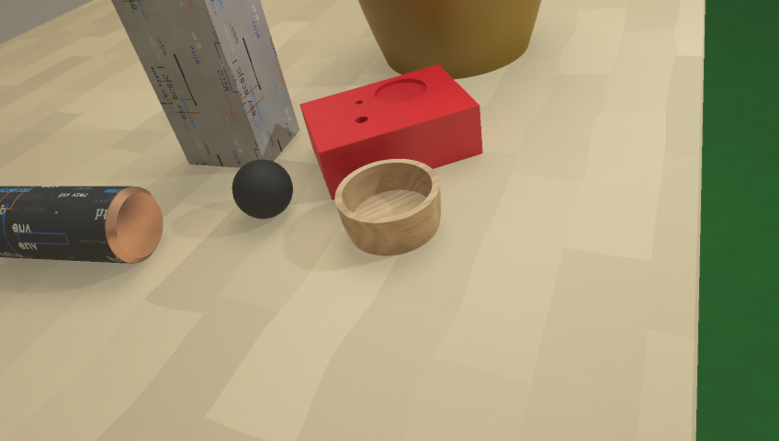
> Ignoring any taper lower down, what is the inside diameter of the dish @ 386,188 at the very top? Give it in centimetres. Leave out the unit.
5.9
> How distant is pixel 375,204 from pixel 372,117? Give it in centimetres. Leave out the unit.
7.1
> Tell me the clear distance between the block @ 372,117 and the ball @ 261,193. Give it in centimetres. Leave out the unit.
2.4
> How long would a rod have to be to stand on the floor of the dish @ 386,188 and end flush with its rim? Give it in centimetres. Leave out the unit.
2.3
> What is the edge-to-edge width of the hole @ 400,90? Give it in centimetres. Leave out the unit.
4.2
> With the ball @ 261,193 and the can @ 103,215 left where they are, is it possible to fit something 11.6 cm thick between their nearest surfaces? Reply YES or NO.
NO
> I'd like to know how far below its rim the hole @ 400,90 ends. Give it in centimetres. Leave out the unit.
0.3
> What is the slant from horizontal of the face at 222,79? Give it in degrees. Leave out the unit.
90
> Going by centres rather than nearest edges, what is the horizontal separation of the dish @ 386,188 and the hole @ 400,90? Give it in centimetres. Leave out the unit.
11.3
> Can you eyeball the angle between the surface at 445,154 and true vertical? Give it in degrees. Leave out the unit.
0
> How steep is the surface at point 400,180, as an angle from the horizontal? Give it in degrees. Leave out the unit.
86
